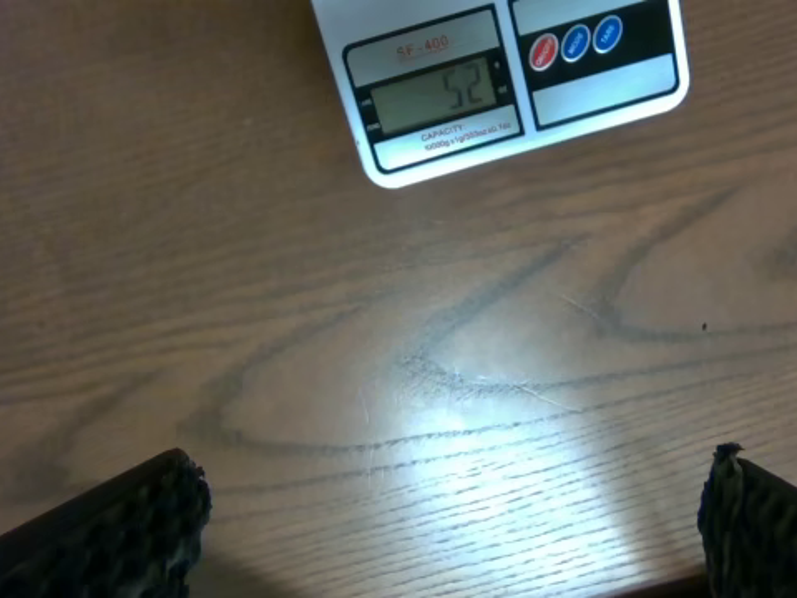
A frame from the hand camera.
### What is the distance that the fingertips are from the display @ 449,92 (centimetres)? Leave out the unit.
18.6

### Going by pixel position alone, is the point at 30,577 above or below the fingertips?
below

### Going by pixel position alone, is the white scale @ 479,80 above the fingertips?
yes

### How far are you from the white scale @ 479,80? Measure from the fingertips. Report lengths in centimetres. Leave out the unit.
19.0

